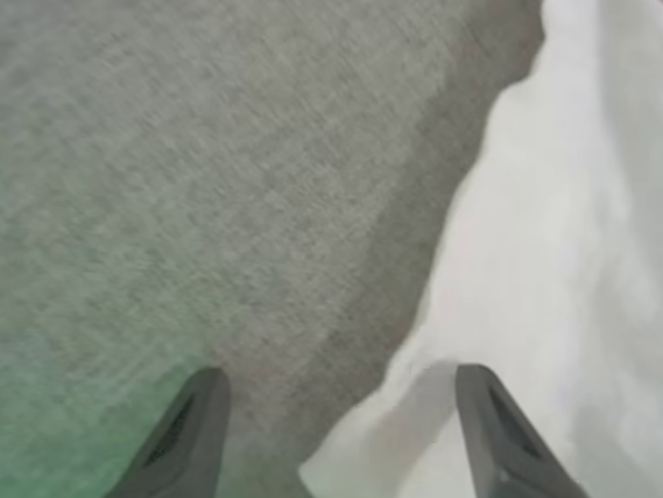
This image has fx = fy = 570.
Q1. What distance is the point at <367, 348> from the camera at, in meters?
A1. 0.117

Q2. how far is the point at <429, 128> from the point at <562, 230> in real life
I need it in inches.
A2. 1.4

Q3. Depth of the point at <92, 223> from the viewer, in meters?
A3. 0.112

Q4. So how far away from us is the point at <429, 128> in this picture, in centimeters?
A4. 12.9

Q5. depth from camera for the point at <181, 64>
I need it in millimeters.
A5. 122

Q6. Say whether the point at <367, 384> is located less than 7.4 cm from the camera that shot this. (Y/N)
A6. N

